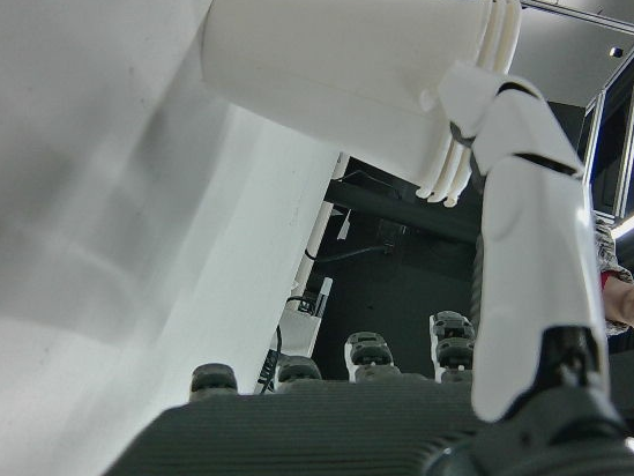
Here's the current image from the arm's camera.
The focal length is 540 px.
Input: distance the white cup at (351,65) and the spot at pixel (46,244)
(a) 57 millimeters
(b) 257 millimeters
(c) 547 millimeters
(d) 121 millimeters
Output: (d)
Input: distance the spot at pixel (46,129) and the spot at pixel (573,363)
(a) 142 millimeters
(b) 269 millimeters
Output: (a)
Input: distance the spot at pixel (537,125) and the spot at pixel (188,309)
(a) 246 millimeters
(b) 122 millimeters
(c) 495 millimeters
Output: (a)
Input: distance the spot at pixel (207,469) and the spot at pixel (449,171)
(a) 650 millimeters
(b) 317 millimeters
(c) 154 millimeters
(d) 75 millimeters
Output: (c)
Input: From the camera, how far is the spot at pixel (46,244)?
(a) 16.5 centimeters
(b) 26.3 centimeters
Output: (a)
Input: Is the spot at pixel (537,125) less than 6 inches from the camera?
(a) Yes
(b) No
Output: (a)
